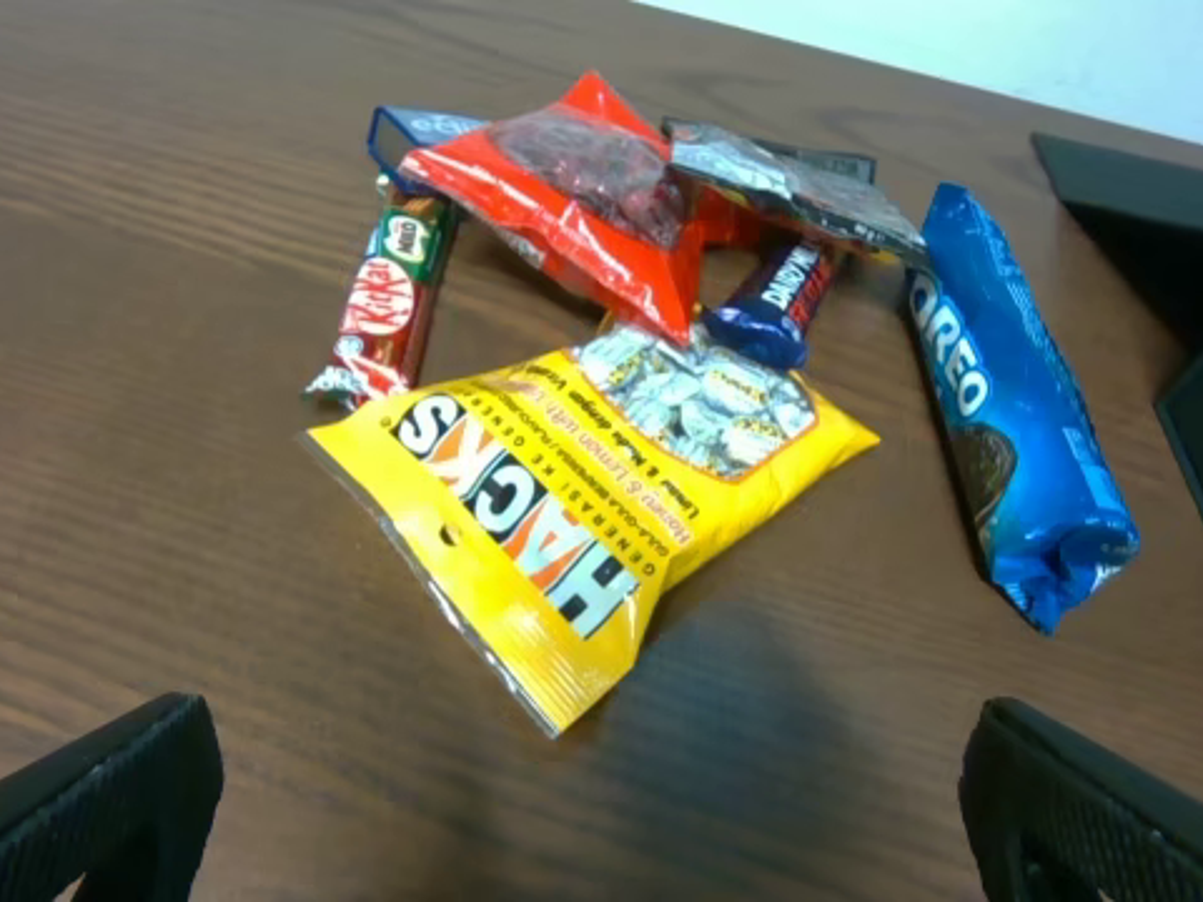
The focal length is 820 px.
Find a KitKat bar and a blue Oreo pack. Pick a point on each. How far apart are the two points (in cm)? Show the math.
KitKat bar: at (382, 342), depth ≈ 27.6 cm
Blue Oreo pack: at (1056, 527), depth ≈ 24.6 cm
Difference in the image plane ≈ 22.1 cm
Depth difference = 27.6 - 24.6 = 3.0 cm
Straight-line distance = √(difference in the image plane² + depth difference²) = √(22.1² + 3.0²) = 22.3 cm
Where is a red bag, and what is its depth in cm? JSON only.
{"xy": [560, 174], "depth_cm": 28.9}
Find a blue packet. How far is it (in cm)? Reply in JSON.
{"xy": [404, 129], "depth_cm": 31.6}
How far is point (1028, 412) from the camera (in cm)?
26.9
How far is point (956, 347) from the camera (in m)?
0.303
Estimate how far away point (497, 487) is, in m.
0.233
